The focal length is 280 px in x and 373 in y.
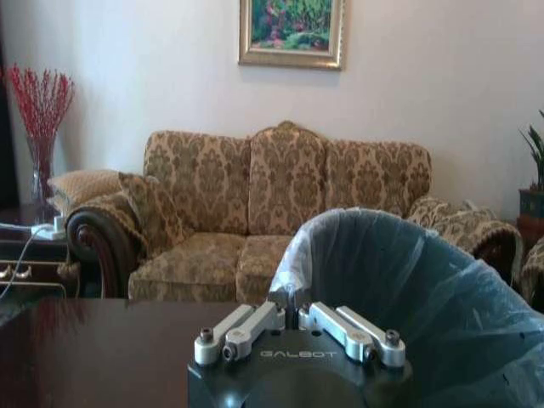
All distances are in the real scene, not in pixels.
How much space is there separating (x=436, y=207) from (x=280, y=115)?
3.994 feet

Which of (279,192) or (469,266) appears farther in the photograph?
(279,192)

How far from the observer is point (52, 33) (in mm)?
2095

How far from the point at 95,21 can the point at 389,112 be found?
2350 millimetres

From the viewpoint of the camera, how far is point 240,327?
16.4 centimetres

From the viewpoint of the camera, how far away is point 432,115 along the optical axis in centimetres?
222.1

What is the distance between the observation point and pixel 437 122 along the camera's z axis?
2.228 meters

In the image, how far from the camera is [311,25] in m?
2.100

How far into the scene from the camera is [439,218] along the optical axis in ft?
5.288

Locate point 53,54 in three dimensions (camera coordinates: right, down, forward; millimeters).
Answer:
(-1705, -874, 2113)

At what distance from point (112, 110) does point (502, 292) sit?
2509 millimetres

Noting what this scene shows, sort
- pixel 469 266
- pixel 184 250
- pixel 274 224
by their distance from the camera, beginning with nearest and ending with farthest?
pixel 469 266 < pixel 184 250 < pixel 274 224

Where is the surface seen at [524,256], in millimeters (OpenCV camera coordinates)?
(1240, 189, 1354)

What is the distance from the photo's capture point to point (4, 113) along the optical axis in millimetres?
2095

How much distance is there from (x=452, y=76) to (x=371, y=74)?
25.90 inches

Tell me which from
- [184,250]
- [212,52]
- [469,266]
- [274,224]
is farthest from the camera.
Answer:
[212,52]

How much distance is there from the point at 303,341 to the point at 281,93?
2.142 m

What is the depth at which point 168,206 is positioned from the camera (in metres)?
1.637

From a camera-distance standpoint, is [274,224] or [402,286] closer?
[402,286]

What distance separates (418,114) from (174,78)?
6.424 feet

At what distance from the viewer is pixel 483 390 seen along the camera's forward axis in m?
0.228

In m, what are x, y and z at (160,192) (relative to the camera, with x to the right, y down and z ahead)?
(-0.671, -0.059, 1.607)

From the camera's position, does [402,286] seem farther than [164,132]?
No
